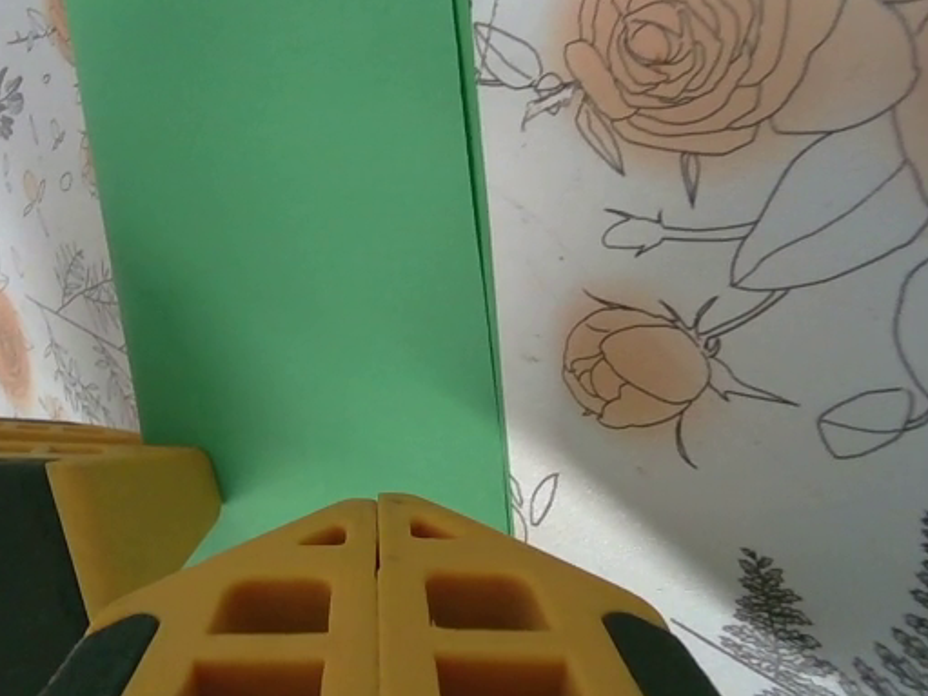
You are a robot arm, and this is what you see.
Find the gripper displacement, left-right and up-down in the camera view, that aligns it with the green paper sheet at 266,40. (Unit: centimetres) Answer in JSON. Positive means right and up.
Answer:
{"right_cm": -1.9, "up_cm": 5.4}
How far forward of the tool tip is the green paper sheet at 266,40, along the tool axis (centimetres)? Answer in JSON.
Answer:
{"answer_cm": 5.8}
